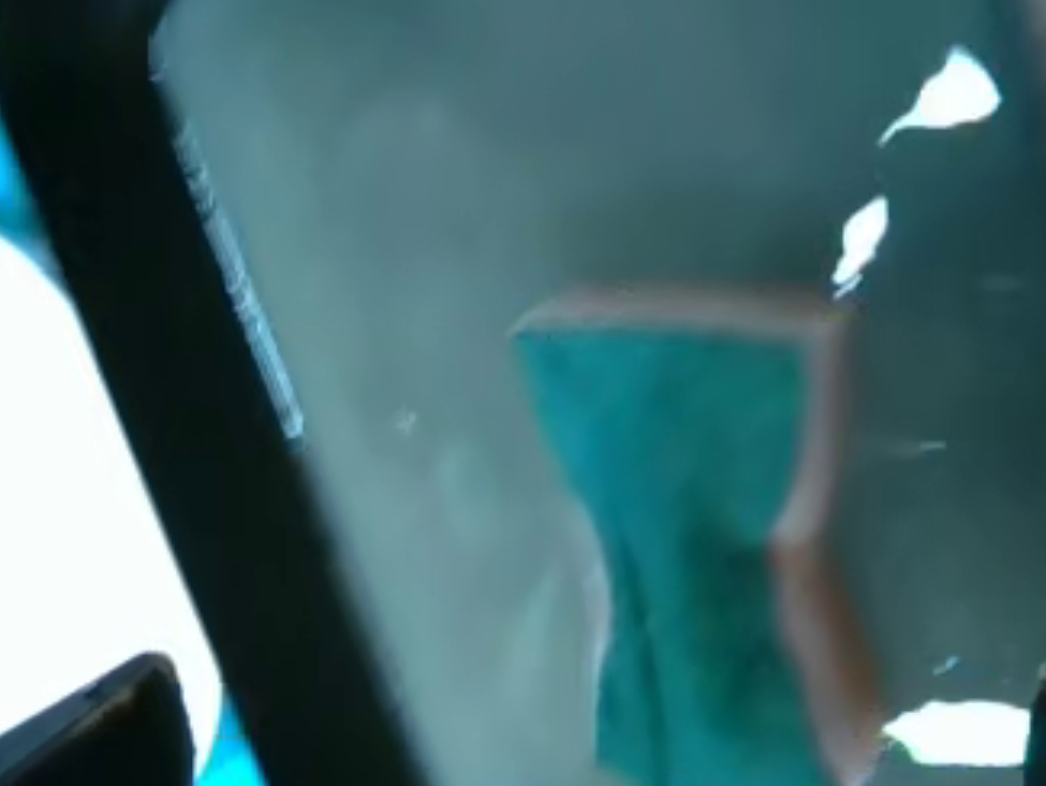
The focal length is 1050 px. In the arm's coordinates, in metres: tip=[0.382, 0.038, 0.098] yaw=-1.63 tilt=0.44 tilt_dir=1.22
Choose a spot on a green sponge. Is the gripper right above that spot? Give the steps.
Green sponge: at (680, 378)
Going straight down, the gripper lands at: (821, 403)
Offset right in the image ≈ -0.023 m
Offset up in the image ≈ 0.002 m
Image right, in the arm's axes = (cos(yaw), sin(yaw)) = (cos(-1.63), sin(-1.63)) = (-0.059, -0.998)
Image up, in the arm's axes = (-sin(yaw), cos(yaw)) = (0.998, -0.059)
Move = offset right × image right + offset up × image up = -0.023 × (-0.059, -0.998) + 0.002 × (0.998, -0.059) = (0.003, 0.023) m
Goal = tip + move = (0.382, 0.038) + (0.003, 0.023) = (0.385, 0.061) m
Distance to move = √(0.003² + 0.023²) = 0.023 m
Lined up (within 0.02 m)? 0.023 ≥ 0.02, so no
